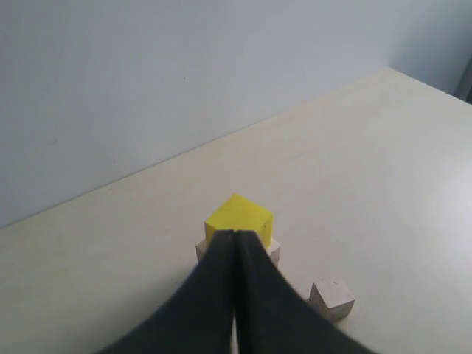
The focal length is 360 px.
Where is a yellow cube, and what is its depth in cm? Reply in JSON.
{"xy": [238, 214], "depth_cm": 42.9}
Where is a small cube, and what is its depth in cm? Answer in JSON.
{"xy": [332, 299], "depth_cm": 46.6}
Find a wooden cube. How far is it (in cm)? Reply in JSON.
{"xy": [274, 248], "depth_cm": 47.7}
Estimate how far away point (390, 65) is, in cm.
102.9
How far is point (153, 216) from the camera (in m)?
0.617
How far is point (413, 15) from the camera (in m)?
0.962
